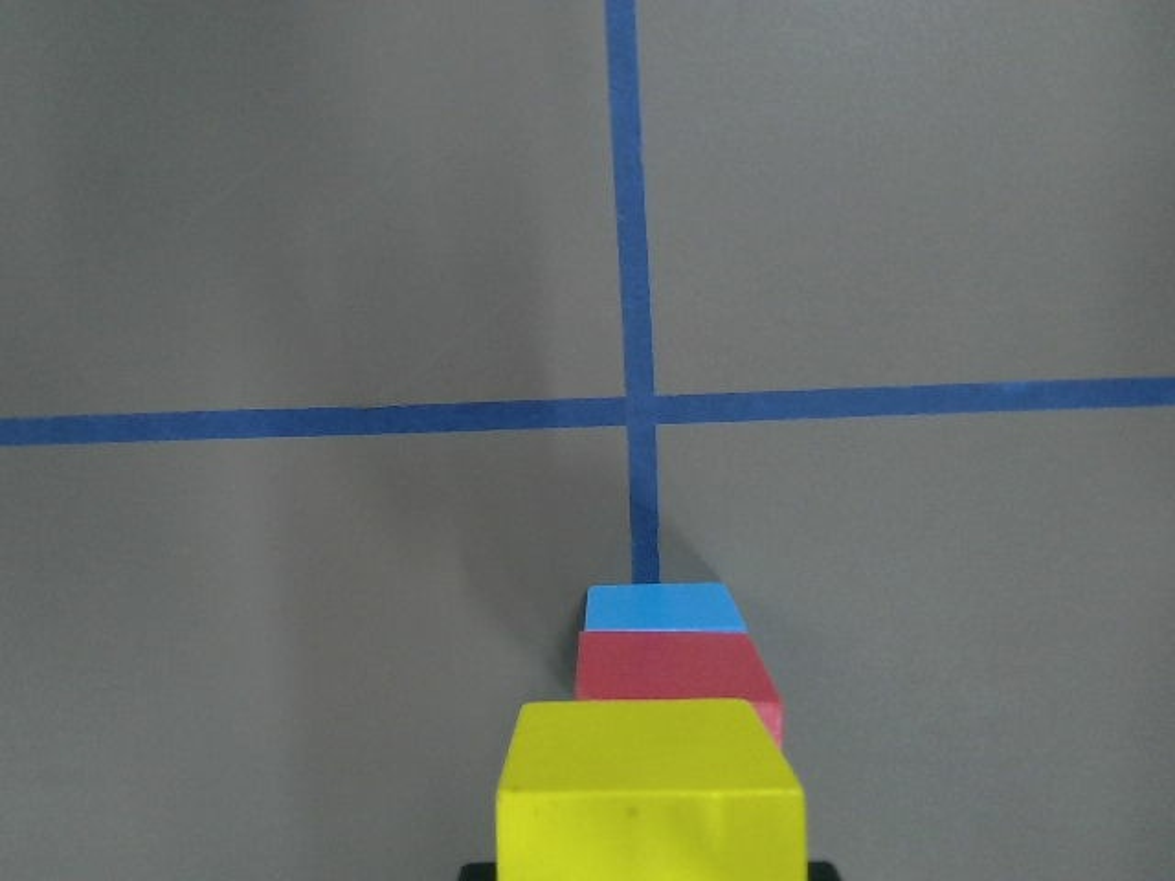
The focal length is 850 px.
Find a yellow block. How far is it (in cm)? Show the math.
Pixel: (617, 790)
Opposite edges: (498, 790), (801, 790)
Size in pixels = 801 - 498 = 303 px
Actual size ~ 4.9 cm
Distance from the camera = focal length * actual size / size in pixels = 850 * 4.9 / 303 = 13.7 cm
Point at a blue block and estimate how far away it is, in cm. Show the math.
Pixel: (617, 606)
Opposite edges: (586, 606), (737, 608)
Size in pixels = sqrt((737 - 586)**2 + (608 - 606)**2) = 151 px
Actual size ~ 4.8 cm
Distance from the camera = focal length * actual size / size in pixels = 850 * 4.8 / 151 = 27.0 cm
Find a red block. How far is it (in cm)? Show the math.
Pixel: (626, 665)
Opposite edges: (579, 647), (776, 692)
Size in pixels = sqrt((776 - 579)**2 + (692 - 647)**2) = 202 px
Actual size ~ 5.6 cm
Distance from the camera = focal length * actual size / size in pixels = 850 * 5.6 / 202 = 23.6 cm
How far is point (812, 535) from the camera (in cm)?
29.8
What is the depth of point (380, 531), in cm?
30.2
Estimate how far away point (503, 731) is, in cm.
30.8
